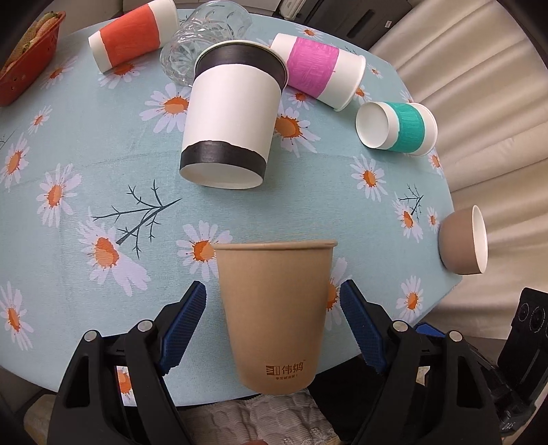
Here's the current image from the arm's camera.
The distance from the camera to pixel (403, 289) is 20.3 centimetres.
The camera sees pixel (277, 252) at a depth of 8.8 centimetres.
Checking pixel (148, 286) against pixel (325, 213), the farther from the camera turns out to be pixel (325, 213).
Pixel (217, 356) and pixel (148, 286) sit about 6.9 centimetres from each other.
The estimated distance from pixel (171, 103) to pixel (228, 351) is 20.8 centimetres.
